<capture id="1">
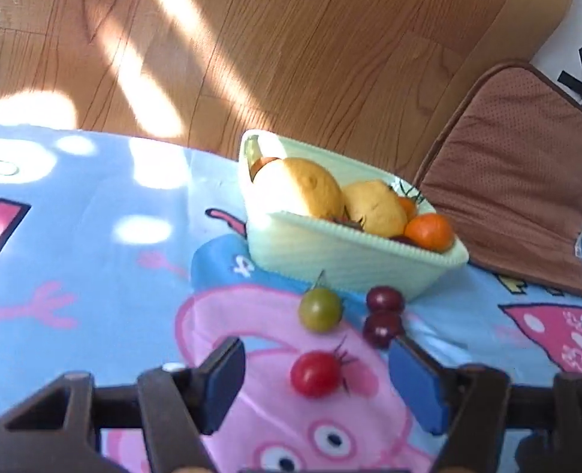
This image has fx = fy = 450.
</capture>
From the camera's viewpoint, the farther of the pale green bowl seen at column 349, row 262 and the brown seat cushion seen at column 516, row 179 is the brown seat cushion.
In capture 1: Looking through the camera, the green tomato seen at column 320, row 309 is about 25.5 centimetres away.
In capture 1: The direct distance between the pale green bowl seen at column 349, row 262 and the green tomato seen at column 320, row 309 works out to 5.1 centimetres.
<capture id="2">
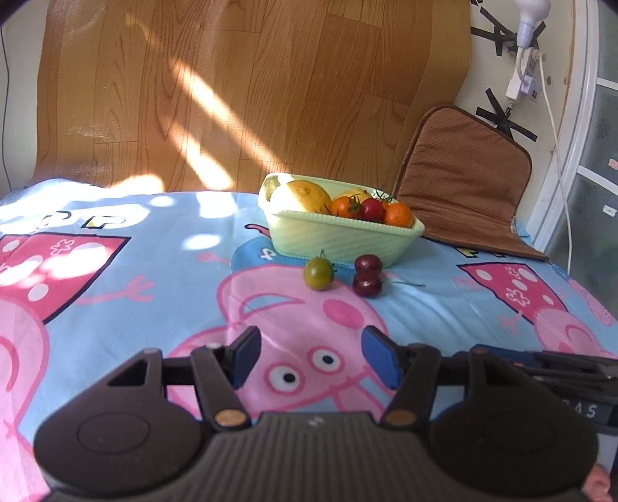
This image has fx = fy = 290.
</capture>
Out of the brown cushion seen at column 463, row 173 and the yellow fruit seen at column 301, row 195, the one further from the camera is the brown cushion.
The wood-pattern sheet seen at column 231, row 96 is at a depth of 37.0 centimetres.
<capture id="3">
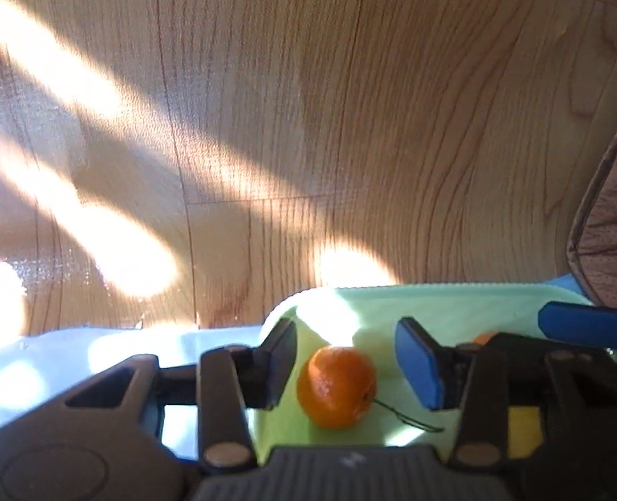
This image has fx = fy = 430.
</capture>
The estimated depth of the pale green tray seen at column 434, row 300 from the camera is 19.9 centimetres.
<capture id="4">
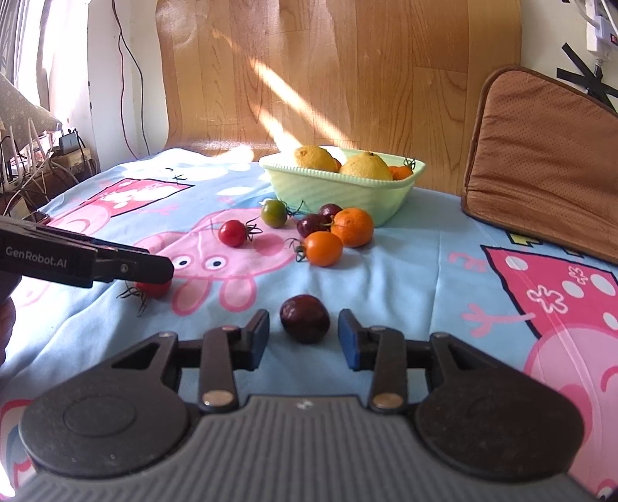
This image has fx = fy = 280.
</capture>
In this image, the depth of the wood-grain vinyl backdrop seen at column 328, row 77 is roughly 43.6 centimetres.
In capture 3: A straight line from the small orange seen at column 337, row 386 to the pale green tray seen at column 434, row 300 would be 6.5 centimetres long.
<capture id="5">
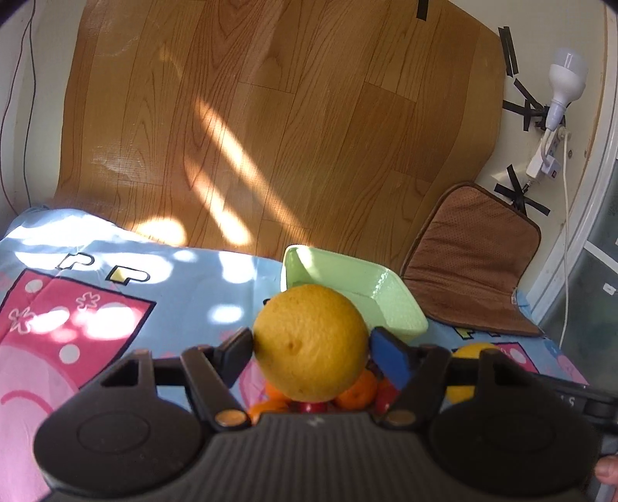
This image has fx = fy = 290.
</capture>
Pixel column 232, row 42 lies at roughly 31.5 centimetres from the camera.
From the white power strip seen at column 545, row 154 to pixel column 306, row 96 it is 47.6 centimetres.
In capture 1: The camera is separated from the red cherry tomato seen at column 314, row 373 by 21.2 centimetres.
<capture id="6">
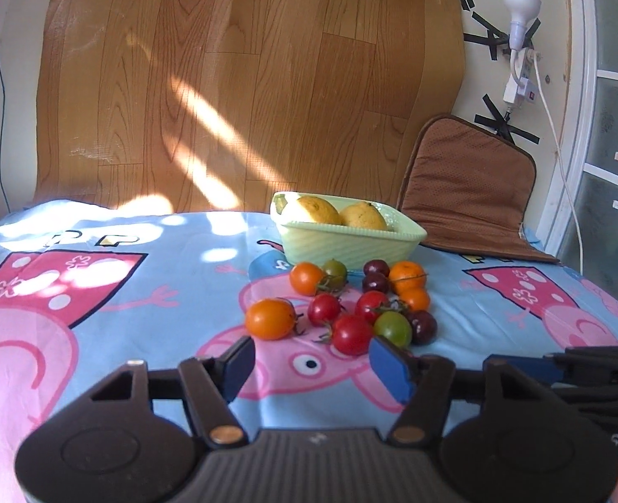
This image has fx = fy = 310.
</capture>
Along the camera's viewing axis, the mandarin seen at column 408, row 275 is 29.1 centimetres out.
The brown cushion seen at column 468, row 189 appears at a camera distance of 57.3 centimetres.
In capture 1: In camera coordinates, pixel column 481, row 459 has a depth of 6.1 centimetres.
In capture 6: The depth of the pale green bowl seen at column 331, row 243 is 31.4 centimetres.
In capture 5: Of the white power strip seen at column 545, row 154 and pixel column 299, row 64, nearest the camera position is pixel column 299, row 64.
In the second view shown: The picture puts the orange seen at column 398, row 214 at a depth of 29.6 centimetres.
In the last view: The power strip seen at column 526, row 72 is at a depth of 45.7 centimetres.
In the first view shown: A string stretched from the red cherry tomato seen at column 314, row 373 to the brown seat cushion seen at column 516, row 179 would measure 49.1 centimetres.
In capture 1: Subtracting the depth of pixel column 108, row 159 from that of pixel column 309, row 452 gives -16.7 centimetres.
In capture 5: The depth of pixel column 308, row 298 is 13.9 centimetres.
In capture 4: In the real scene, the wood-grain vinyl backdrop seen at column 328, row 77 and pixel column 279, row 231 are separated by 32.6 centimetres, point to point.
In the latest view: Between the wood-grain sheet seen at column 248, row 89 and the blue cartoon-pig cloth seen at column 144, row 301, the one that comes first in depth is the blue cartoon-pig cloth.
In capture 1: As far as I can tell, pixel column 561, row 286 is 47.7 centimetres from the camera.
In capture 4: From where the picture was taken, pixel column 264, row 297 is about 19.7 centimetres away.
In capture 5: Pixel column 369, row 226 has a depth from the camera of 51.4 centimetres.
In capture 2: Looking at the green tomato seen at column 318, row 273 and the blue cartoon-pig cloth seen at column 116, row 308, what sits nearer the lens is the blue cartoon-pig cloth.
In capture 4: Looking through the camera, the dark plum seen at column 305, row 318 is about 14.4 centimetres away.
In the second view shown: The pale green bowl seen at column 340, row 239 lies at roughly 27.3 centimetres from the camera.
